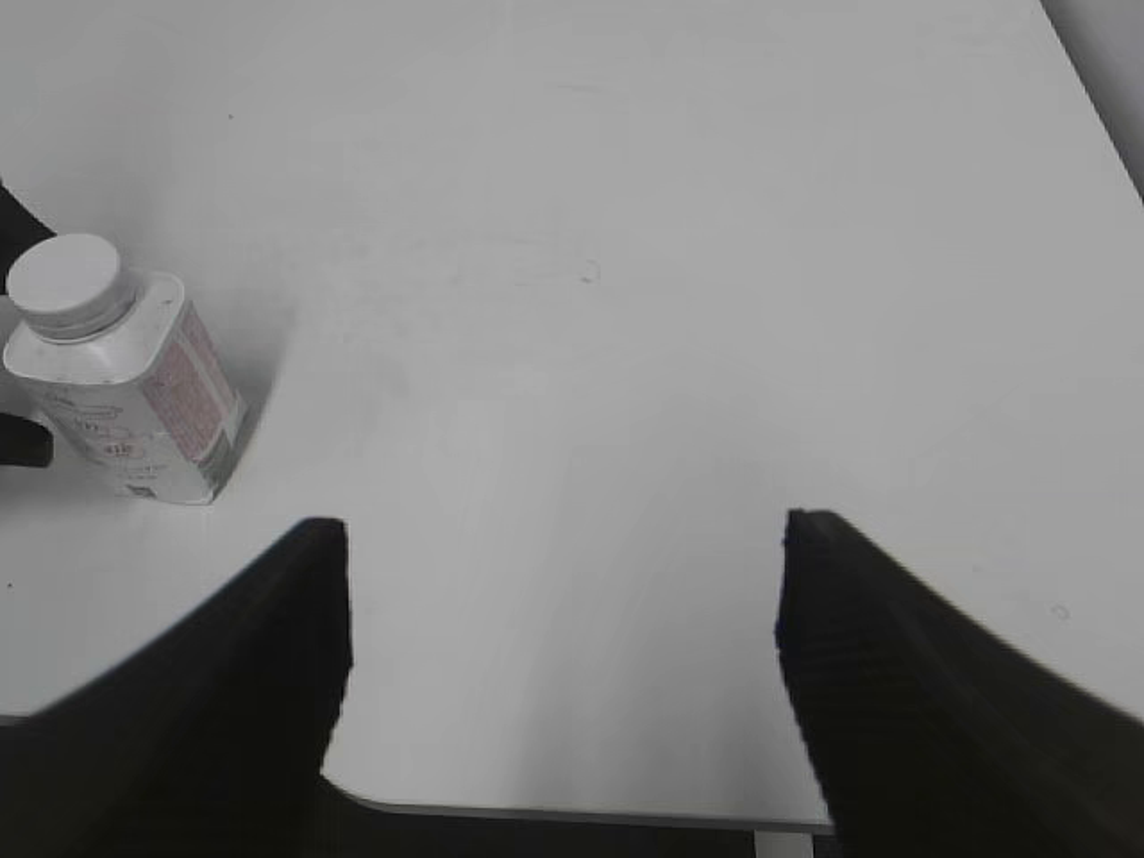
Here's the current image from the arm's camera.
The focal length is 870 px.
<question>What's the distance between the bottle seen at (x=109, y=349) and the cap seen at (x=68, y=290)? Reply in plain English.</question>
<answer>Straight line: 2.6 centimetres.</answer>
<question>Compared to 10 centimetres, is the bottle wider?</question>
<answer>No.</answer>
<question>Estimate the distance from the camera to the bottle. Reply in plain English.</question>
<answer>32.6 centimetres or so.</answer>
